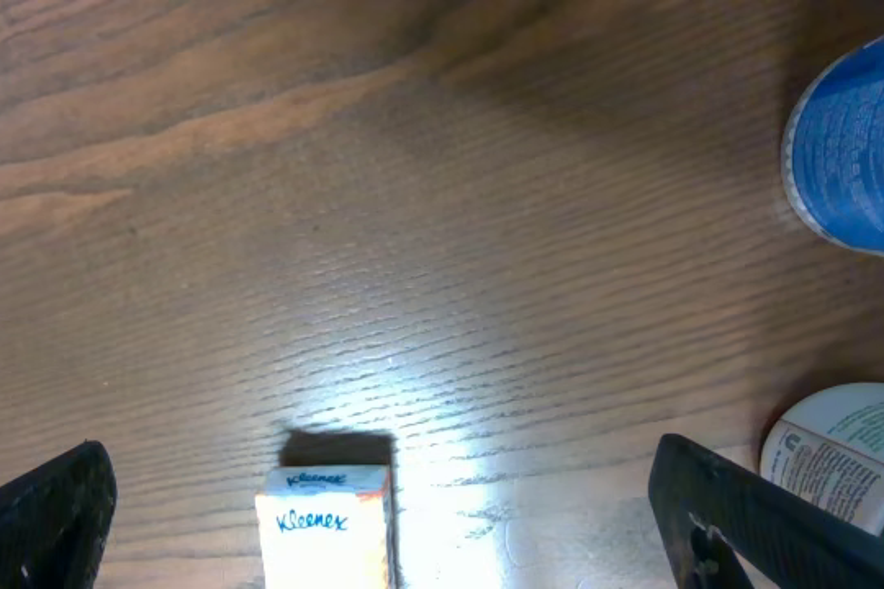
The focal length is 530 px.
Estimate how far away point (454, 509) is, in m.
0.228
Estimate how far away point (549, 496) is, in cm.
22.0
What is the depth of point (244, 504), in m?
0.245
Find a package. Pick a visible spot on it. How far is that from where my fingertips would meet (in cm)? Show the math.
Where the fingertips would meet: pixel (372, 487), depth ≈ 9.5 cm
Package: pixel (321, 504), depth ≈ 20.9 cm
Ahead = object depth − fingertip depth = 20.9 − 9.5 = 11.4 cm
Right of the fingertips ≈ -2.0 cm
Down from the fingertips ≈ 4.9 cm
Total distance = √(ahead² + right² + down²) = √(11.4² + (-2.0)² + 4.9²) = 12.6 cm
